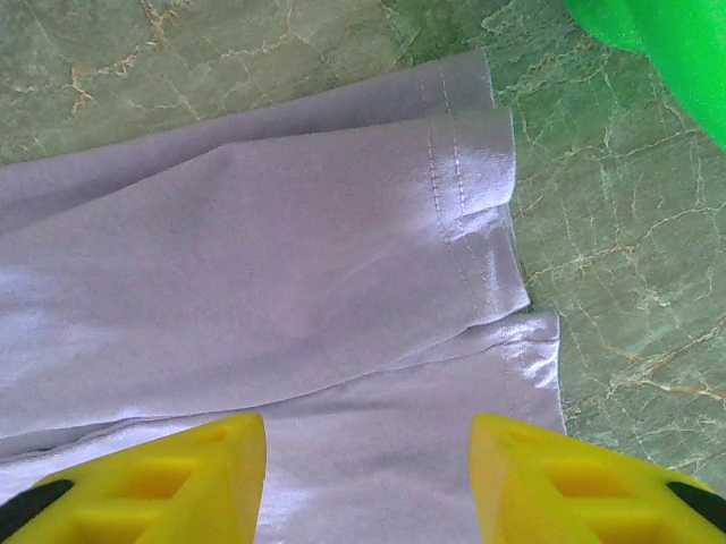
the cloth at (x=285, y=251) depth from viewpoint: 0.159 m
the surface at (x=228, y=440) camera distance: 0.077 m
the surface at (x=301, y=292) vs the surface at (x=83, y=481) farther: The surface at (x=301, y=292)
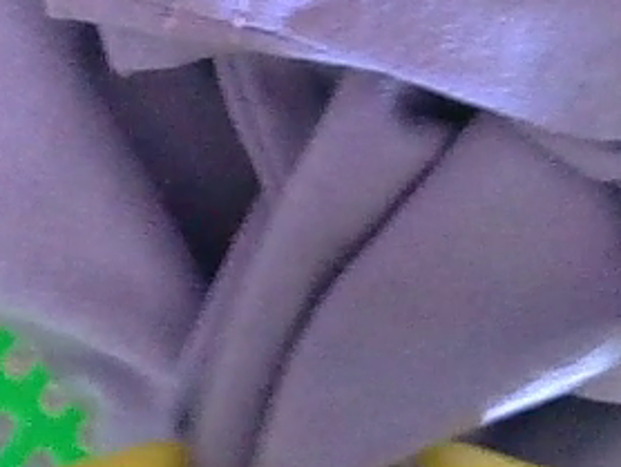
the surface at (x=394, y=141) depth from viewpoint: 0.086 m
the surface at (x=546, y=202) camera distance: 0.086 m
